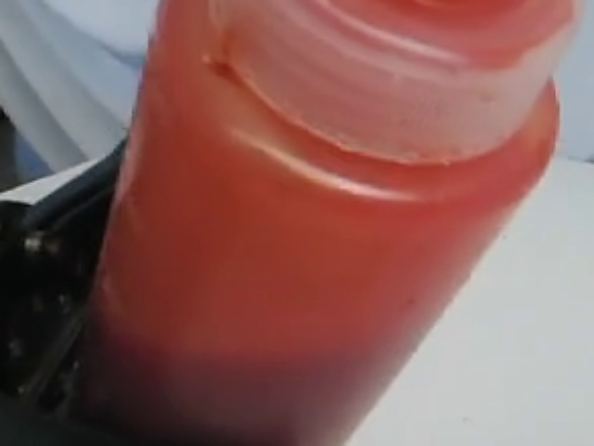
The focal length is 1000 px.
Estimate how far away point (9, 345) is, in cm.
21.9
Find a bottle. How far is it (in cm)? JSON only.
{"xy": [345, 120], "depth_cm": 12.5}
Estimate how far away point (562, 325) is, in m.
0.512
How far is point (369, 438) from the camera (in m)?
0.457
